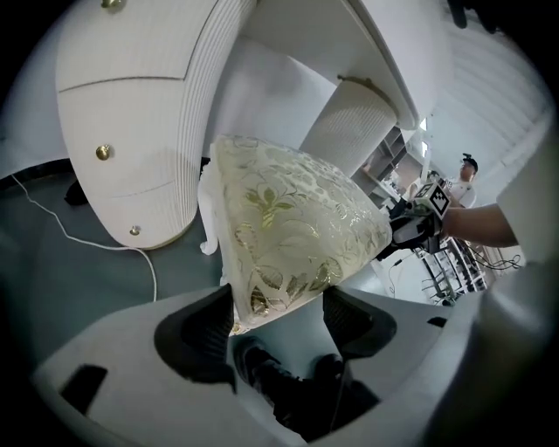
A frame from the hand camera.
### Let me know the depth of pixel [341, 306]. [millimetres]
Approximately 64 millimetres.

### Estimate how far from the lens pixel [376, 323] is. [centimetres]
It's 4.2 centimetres away.

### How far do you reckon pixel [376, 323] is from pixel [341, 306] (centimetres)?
Best guess: 2.3 centimetres.

